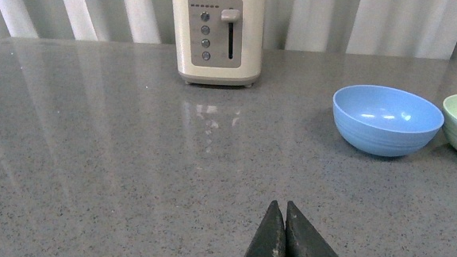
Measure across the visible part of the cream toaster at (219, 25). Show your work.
Actual size ≈ 14.0 cm
Edges: (175, 23), (263, 27)
Apparent size = √((263 − 175)² + (27 − 23)²) = 88 px
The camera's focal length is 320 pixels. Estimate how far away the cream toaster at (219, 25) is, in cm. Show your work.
Depth = focal length × actual size ÷ apparent size = 320 × 14.0 ÷ 88 = 50.9 cm
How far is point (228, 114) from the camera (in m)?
0.483
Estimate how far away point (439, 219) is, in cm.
30.8
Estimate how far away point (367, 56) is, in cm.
78.0
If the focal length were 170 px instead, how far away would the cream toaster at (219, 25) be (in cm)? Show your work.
Depth = focal length × actual size ÷ apparent size = 170 × 14.0 ÷ 88 = 27.0 cm
